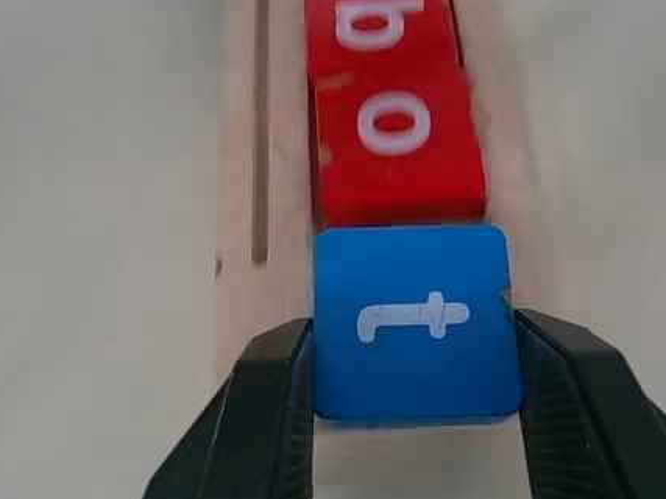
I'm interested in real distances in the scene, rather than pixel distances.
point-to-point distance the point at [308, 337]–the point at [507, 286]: 33 millimeters.
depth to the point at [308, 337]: 91 millimeters.
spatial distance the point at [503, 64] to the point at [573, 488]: 96 millimeters.
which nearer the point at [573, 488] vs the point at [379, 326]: The point at [573, 488].
